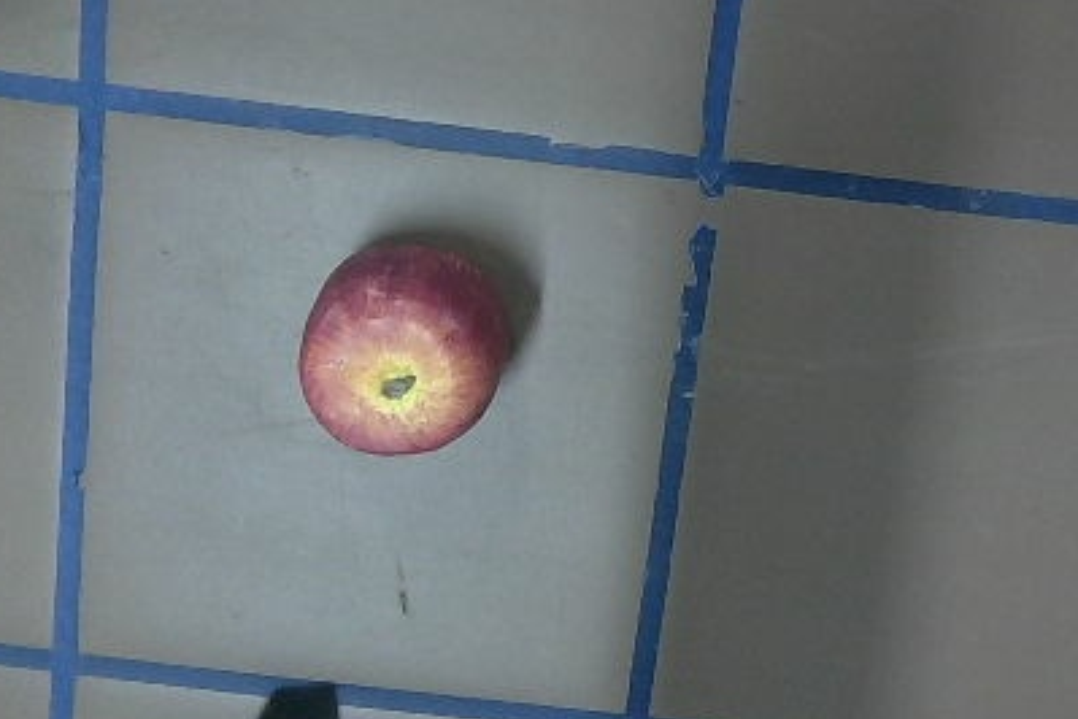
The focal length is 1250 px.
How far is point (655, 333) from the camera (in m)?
0.499
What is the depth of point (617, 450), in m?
0.509
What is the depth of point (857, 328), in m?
0.498
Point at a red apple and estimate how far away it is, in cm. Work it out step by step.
Location: (403, 352)
Endpoints: (369, 453), (438, 248)
Span in the image = √((438 − 369)² + (453 − 248)²) = 216 px
Real span ≈ 7.8 cm
Depth = focal length × real span / span in the image = 1250 × 7.8 / 216 = 45.1 cm
